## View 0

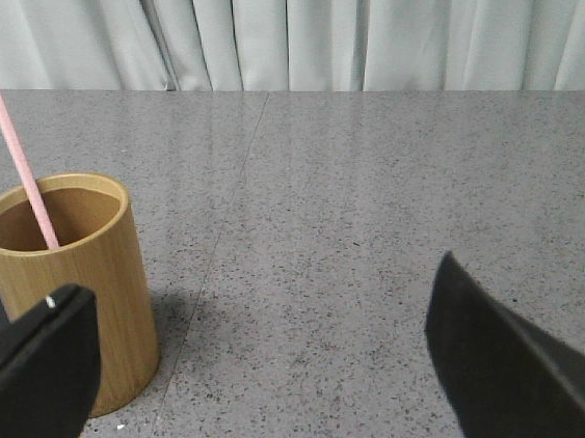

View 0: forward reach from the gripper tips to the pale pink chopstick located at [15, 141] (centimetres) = 19.5
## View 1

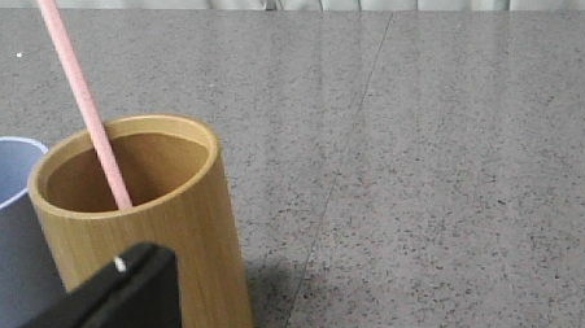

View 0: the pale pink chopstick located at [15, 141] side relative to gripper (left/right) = left
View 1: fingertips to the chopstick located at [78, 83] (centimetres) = 24.2
